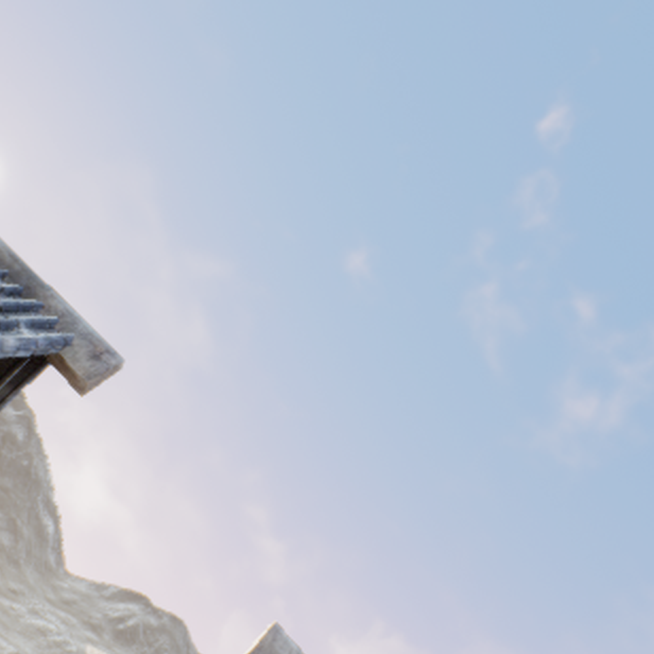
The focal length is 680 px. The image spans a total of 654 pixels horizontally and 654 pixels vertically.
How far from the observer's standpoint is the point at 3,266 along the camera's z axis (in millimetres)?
5769

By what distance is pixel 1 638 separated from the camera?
68.8 m

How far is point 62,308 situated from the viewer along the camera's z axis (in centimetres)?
580

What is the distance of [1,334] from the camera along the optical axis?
16.3 feet

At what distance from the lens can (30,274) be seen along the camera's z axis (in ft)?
19.2

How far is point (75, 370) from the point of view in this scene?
18.1 ft
